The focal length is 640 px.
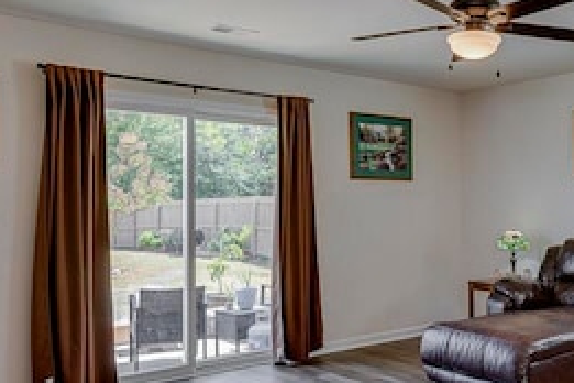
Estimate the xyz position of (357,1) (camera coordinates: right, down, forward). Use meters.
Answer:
(0.44, -1.13, 3.84)

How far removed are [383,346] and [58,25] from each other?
145 inches

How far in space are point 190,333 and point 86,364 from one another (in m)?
0.84

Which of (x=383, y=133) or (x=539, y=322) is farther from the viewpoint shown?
(x=383, y=133)

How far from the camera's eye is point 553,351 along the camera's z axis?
12.7 ft

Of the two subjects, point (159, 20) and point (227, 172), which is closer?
point (159, 20)

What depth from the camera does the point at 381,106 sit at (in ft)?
19.9

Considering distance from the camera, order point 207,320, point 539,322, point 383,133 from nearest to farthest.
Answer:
1. point 539,322
2. point 207,320
3. point 383,133

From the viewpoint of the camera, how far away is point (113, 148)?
475cm

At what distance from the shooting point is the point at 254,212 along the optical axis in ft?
17.5

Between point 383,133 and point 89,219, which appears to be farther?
point 383,133

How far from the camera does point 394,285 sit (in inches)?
241

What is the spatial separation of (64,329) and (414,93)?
3.82 m

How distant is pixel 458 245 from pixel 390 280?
107 cm

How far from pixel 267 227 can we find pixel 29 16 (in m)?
2.23

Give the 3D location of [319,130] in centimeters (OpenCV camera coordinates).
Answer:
(32, -53, 567)

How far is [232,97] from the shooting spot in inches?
205

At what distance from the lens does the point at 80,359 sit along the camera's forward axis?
14.3ft

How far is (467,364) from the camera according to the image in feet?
13.4

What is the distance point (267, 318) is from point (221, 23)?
93.6 inches

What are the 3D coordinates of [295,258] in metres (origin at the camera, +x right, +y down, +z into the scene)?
(0.10, 0.56, 5.29)

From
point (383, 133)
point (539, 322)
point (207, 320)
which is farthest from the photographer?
point (383, 133)

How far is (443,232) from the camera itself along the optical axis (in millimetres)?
6535
